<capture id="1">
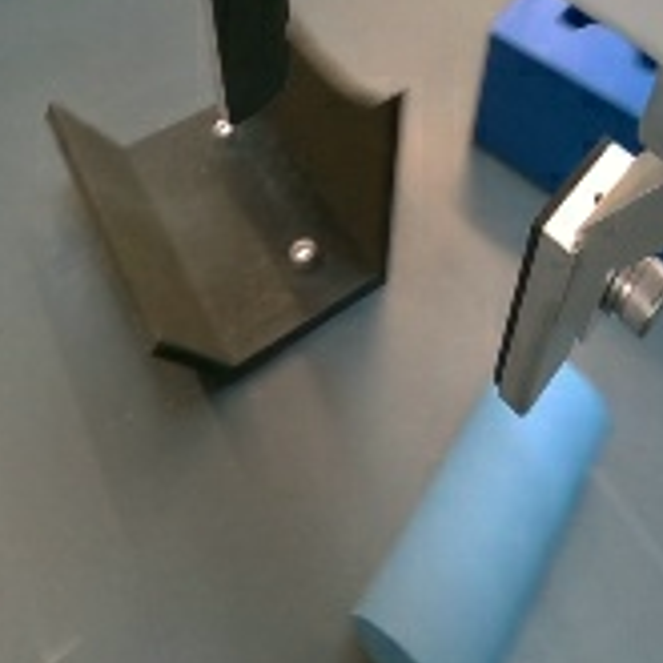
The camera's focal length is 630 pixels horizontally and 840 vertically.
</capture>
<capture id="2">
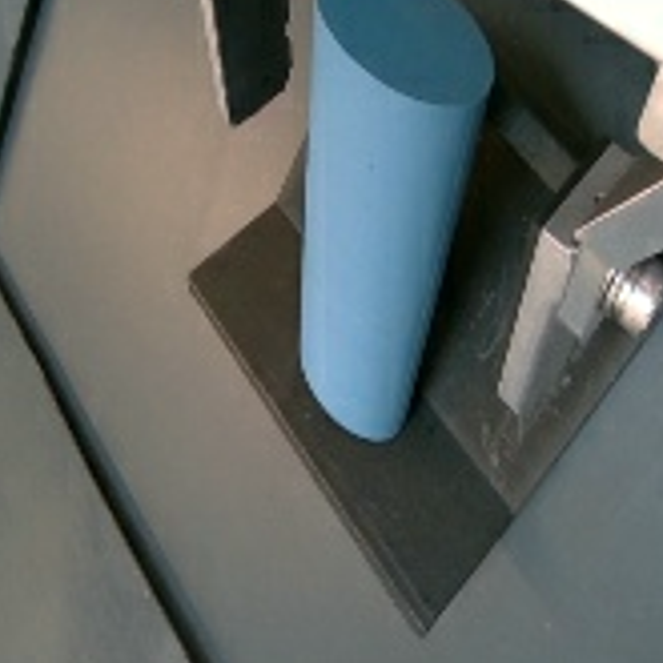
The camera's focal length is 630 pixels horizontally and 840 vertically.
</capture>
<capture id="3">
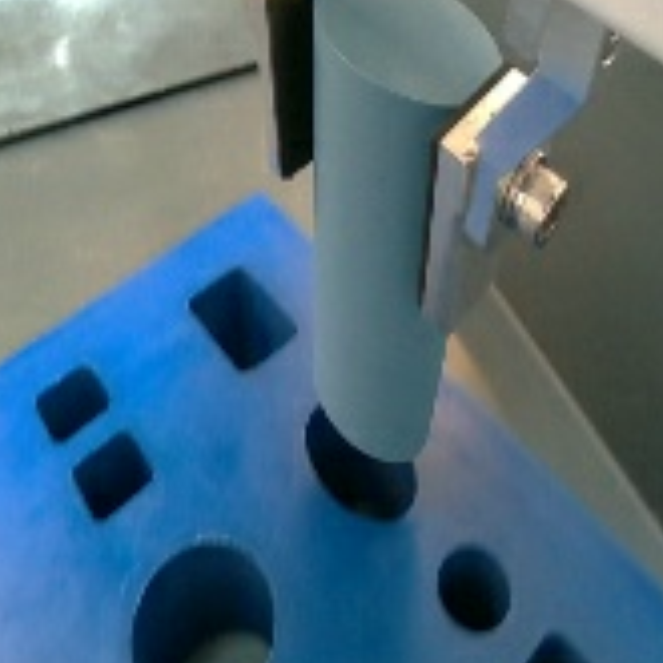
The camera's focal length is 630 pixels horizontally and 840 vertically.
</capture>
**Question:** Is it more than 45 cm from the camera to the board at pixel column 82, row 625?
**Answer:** no

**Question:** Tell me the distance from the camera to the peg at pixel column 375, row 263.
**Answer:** 14.3 cm

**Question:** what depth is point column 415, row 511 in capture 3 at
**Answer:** 20.7 cm

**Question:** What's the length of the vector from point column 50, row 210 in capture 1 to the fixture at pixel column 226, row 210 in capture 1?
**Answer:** 8.6 cm

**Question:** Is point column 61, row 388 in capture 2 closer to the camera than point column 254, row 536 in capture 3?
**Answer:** no

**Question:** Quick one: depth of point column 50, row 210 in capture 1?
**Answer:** 29.9 cm

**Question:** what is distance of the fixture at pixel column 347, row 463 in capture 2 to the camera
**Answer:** 19.7 cm

